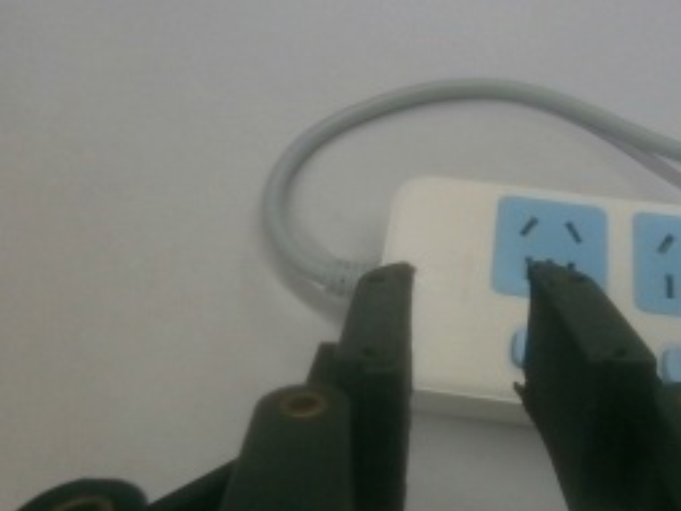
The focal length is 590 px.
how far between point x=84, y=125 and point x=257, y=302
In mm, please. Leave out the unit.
110
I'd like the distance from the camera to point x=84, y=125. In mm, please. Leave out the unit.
252
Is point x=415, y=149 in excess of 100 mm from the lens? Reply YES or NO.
YES
